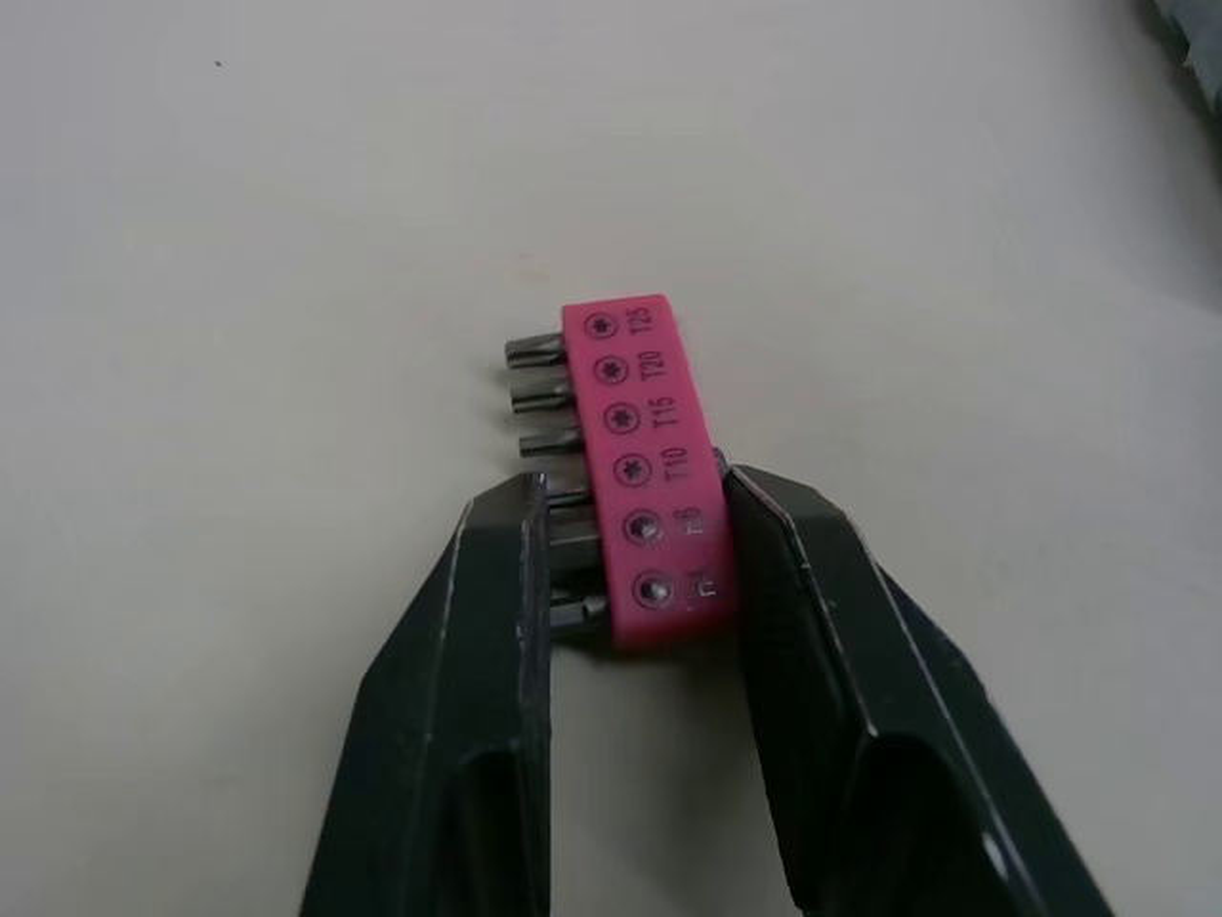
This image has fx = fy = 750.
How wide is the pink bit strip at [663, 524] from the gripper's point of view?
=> Maybe 1.5cm.
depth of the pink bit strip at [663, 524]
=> Looks like 8.9cm.
